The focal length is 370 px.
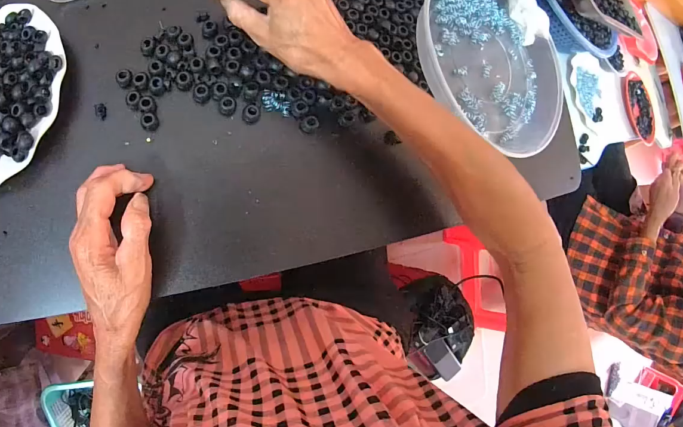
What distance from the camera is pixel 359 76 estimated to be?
25.3cm

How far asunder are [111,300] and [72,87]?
19.5 centimetres

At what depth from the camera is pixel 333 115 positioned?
12.87 inches

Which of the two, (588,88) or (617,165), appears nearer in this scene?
(588,88)

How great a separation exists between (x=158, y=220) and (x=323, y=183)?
150 millimetres

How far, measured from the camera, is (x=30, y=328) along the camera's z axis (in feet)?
2.21

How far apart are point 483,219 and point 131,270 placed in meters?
0.26

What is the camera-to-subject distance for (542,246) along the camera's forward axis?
0.848ft

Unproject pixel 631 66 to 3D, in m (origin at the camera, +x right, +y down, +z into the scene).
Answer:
(0.806, -0.393, 0.711)

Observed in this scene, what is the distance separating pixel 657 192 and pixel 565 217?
247mm

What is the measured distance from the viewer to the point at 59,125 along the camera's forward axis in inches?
9.64

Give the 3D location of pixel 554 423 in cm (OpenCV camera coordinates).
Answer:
(13.5, 12.8, 17.3)

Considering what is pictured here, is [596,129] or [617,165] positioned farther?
[617,165]

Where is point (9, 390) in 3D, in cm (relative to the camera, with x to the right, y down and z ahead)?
(-71.3, 39.5, 48.2)

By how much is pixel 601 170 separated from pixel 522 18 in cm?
52.2

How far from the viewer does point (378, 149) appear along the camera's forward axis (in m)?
0.36

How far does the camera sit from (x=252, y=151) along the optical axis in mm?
309

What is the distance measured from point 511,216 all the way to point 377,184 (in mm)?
141

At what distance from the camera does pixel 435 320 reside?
0.78 metres

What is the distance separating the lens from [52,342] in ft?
2.34
